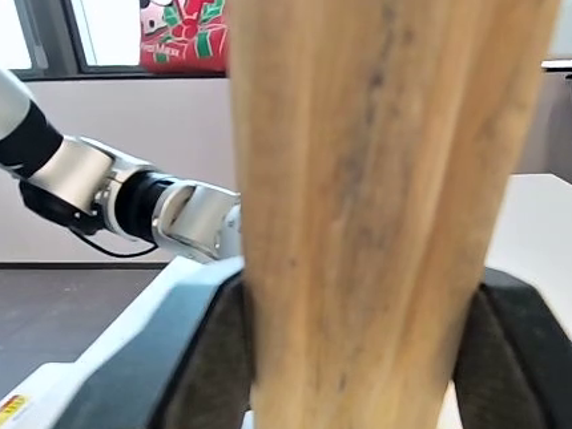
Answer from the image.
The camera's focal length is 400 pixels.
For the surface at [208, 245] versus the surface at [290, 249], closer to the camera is the surface at [290, 249].
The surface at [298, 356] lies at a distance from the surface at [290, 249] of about 2.2 centimeters.
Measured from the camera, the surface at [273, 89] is 6.6 centimeters away.
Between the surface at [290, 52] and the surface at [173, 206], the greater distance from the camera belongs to the surface at [173, 206].
